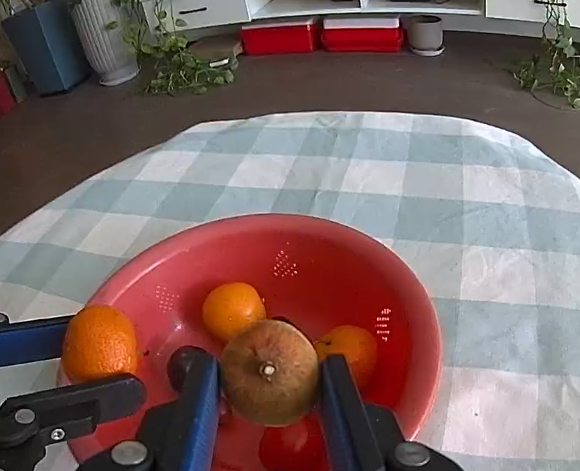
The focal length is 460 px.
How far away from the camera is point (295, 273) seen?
29.4 centimetres

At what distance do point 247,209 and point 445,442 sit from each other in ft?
0.83

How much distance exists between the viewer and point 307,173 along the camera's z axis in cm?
42.3

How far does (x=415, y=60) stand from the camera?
182.4 cm

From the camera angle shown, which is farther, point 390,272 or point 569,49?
point 569,49

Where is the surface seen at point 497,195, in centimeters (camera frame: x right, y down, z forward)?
(17.6, -3.5, 36.2)

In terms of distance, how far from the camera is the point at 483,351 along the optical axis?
25.5cm

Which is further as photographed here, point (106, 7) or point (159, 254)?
point (106, 7)

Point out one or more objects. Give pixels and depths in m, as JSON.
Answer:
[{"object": "brownish-green fruit", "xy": [270, 372], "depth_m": 0.106}, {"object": "round table", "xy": [566, 256], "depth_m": 0.299}, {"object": "red colander bowl", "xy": [341, 249], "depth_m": 0.270}, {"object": "red tomato", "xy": [292, 448], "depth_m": 0.203}]

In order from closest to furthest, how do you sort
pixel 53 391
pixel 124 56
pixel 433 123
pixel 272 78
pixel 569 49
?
1. pixel 53 391
2. pixel 433 123
3. pixel 569 49
4. pixel 272 78
5. pixel 124 56

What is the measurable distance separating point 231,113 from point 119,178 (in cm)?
129.2

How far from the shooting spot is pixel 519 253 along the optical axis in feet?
1.01

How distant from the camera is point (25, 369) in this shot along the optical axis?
286 mm

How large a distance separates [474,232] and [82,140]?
183.4cm

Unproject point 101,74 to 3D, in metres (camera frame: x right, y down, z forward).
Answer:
(-0.989, -0.861, 2.191)

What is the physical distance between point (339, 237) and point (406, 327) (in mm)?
72

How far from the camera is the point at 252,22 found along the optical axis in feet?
6.59

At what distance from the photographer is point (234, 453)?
228 mm
